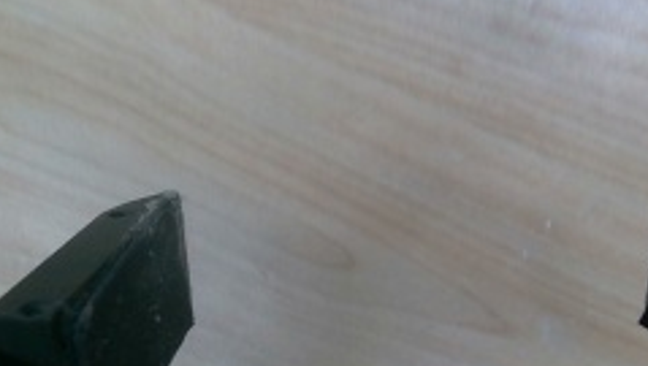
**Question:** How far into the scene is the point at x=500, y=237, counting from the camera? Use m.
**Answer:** 0.158 m

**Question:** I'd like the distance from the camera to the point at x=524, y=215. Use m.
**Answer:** 0.156 m

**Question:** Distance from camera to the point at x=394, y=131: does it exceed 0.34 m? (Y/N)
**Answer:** N

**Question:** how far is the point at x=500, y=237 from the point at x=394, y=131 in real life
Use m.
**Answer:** 0.041 m

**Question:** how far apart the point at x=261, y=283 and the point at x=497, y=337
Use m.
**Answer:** 0.069 m

